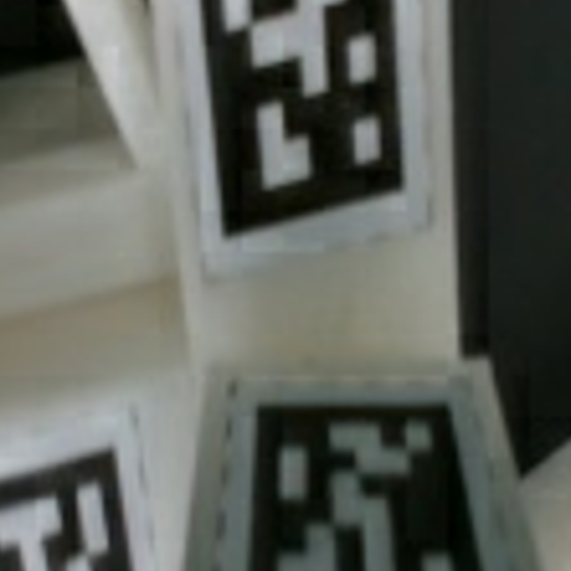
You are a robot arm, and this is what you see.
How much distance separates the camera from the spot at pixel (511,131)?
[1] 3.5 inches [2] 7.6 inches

2

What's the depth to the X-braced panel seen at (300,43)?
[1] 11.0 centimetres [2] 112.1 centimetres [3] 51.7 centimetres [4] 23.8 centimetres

1

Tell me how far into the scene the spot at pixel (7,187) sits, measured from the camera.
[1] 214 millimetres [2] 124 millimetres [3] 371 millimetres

2

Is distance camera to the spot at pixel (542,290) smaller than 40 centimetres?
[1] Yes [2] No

1

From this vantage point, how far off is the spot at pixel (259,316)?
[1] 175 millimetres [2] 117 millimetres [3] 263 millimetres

2

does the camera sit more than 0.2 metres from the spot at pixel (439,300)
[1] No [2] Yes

1

